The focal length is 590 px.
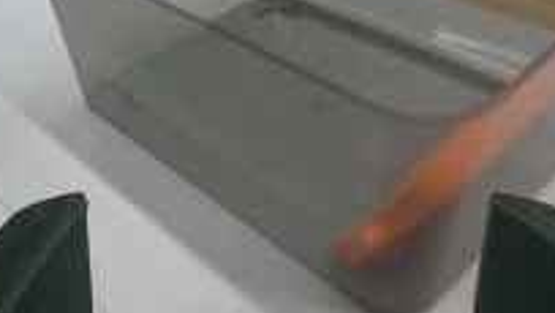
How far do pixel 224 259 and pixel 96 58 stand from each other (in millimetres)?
116

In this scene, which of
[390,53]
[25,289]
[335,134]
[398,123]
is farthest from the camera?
[390,53]

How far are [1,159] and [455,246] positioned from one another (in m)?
0.23

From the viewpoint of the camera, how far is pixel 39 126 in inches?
12.65

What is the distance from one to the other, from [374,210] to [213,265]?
0.286 ft

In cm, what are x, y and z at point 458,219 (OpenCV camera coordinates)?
(5.8, 2.1, 19.7)

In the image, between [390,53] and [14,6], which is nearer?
[390,53]

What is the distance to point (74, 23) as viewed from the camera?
10.90 inches

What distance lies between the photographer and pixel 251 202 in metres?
0.25

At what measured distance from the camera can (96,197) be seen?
0.28m

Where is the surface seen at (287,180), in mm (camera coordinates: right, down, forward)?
(3, 9, 218)

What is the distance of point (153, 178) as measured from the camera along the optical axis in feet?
0.95

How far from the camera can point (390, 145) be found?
167 millimetres

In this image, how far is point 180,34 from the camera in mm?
214

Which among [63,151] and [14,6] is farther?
[14,6]

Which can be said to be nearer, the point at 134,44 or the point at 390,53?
the point at 134,44

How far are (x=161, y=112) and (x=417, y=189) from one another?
0.426 ft

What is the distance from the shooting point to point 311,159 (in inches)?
7.78

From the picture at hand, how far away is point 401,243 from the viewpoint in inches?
7.79

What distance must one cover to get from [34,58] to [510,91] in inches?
11.86

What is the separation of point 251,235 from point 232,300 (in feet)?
0.11

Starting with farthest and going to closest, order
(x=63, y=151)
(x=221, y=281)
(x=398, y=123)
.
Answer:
(x=63, y=151), (x=221, y=281), (x=398, y=123)

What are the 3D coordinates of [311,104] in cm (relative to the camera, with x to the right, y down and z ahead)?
(1.0, -1.5, 18.1)
